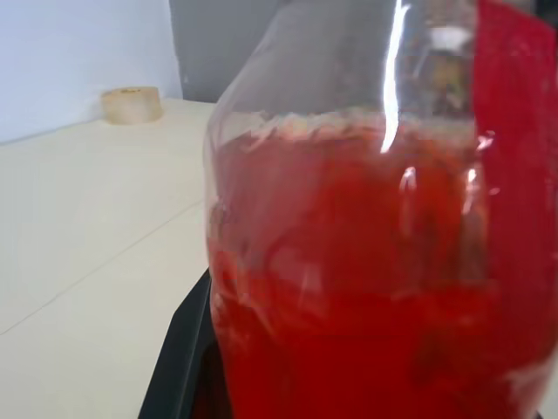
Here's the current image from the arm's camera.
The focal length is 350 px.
<question>Tell me how far it is between point 53,297 and point 144,96. Give it in centimetres.</question>
<answer>48.8 centimeters</answer>
<question>Point 162,112 from point 44,298, distance, in centimetres?</question>
<answer>53.7 centimeters</answer>
<question>From the camera, how far is point 162,112, in centimetres?</question>
<answer>70.5 centimeters</answer>
<question>If you stretched a string from point 78,273 straight to point 34,319, how long would it be, in centimetres?</question>
<answer>4.6 centimeters</answer>
